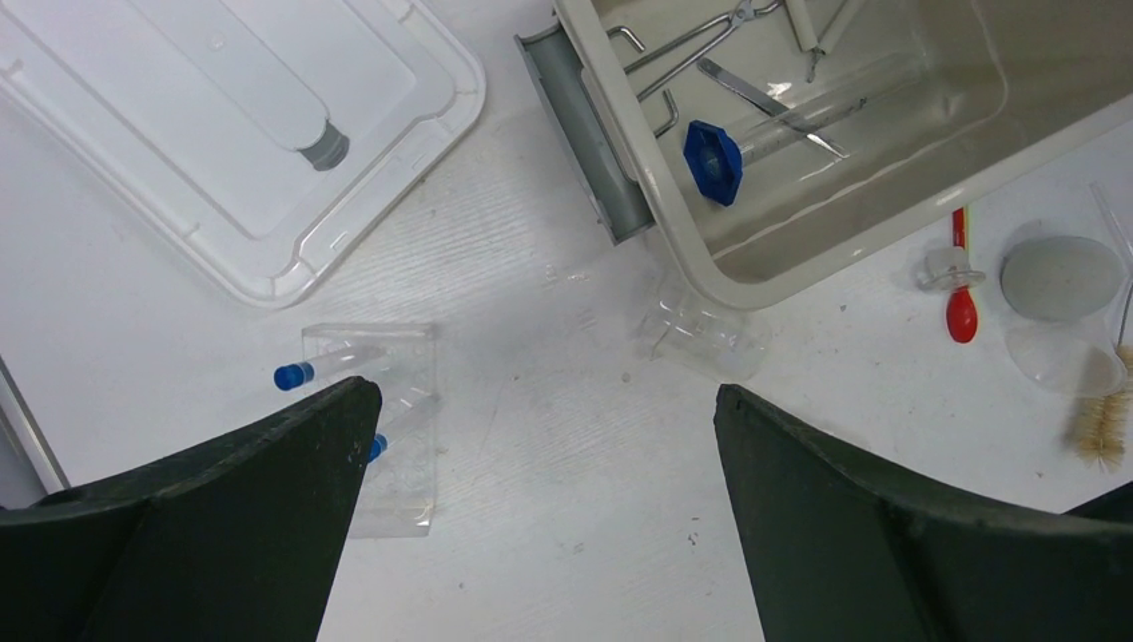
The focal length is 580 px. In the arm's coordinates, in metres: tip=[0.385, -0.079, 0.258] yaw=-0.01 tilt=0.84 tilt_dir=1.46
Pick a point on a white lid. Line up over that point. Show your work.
White lid: pixel (174, 175)
Spot straight below the gripper: (519, 333)
Gap right in the picture ≈ -0.219 m
Gap up in the picture ≈ 0.101 m
Picture right, in the arm's axes = (cos(yaw), sin(yaw)) = (cos(-0.01), sin(-0.01)) = (1.000, -0.010)
Picture up, in the arm's axes = (-sin(yaw), cos(yaw)) = (0.010, 1.000)
Move = gap right × picture right + gap up × picture up = -0.219 × (1.000, -0.010) + 0.101 × (0.010, 1.000) = (-0.218, 0.103) m
Goal = tip + move = (0.385, -0.079) + (-0.218, 0.103) = (0.167, 0.024) m
Distance to move = √((-0.218)² + 0.103²) = 0.241 m
Lined up to begin with (within 0.02 m)? 0.241 ≥ 0.02, so no
